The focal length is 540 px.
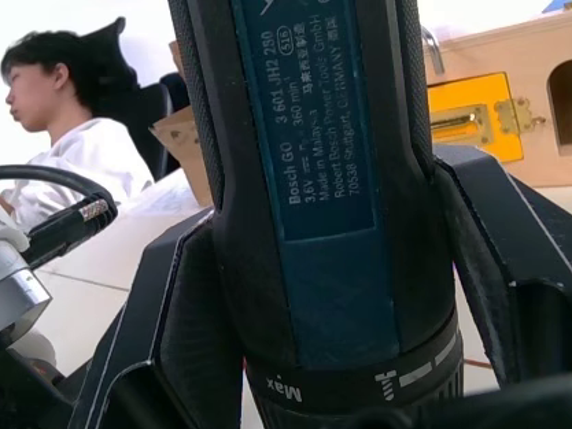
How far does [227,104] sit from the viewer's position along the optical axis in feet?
0.230

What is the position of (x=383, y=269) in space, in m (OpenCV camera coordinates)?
(0.014, 0.008, 0.077)

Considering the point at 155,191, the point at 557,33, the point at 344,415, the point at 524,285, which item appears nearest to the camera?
the point at 524,285

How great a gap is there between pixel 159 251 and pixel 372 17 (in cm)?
4.6

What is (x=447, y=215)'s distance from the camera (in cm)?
7.8

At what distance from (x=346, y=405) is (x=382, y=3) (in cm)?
5.8

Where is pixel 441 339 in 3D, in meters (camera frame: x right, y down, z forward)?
(0.024, 0.019, 0.085)

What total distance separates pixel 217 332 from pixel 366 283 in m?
0.024

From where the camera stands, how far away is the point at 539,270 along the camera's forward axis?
0.201 feet

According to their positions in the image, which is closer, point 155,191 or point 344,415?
point 344,415

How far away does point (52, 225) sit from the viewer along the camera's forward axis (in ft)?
0.450

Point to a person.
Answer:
[67,130]

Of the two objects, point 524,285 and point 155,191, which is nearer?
point 524,285

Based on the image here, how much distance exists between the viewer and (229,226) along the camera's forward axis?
0.079 metres

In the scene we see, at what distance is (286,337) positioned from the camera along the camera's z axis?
0.082m

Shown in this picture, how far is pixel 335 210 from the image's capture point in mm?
73

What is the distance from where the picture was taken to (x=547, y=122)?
413 millimetres
